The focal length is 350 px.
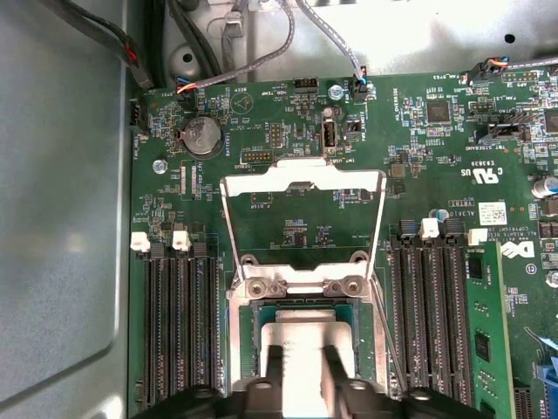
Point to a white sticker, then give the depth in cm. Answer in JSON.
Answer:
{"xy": [493, 212], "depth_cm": 17.0}

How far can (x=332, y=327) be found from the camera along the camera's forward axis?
16.1cm

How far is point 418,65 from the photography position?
194 mm

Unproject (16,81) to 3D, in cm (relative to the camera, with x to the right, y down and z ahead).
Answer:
(-8.8, -4.4, 11.5)

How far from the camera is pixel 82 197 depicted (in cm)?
14.8

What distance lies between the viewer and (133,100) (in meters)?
0.179

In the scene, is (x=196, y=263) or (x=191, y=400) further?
(x=196, y=263)

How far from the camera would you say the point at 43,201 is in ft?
0.409

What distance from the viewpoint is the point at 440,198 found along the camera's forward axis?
172 millimetres

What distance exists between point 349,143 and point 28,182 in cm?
13.9

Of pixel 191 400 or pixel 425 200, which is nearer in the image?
pixel 191 400

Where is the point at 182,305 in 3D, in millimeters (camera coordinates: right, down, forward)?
(-48, 45, 172)

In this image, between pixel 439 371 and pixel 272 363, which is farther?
pixel 439 371

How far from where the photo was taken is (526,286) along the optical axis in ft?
0.542

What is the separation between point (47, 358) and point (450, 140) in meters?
0.200

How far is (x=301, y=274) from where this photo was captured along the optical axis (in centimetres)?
16.3

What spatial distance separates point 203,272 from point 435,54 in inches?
6.91

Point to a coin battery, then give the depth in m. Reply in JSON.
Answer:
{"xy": [201, 134], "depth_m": 0.178}

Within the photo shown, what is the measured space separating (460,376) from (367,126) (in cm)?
12.9
